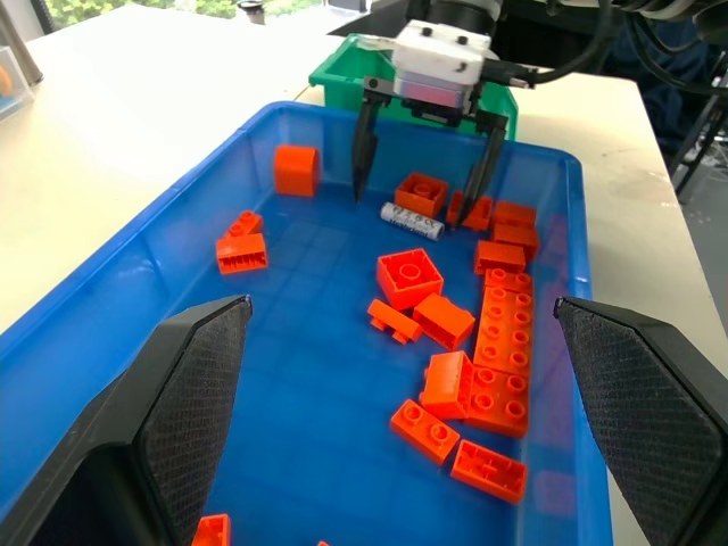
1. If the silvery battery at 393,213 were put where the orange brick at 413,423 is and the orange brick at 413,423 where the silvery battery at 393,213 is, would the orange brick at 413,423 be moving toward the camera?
no
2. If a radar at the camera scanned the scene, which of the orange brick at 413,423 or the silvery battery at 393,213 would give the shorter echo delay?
the orange brick
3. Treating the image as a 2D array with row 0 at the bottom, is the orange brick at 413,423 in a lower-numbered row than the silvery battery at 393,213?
yes
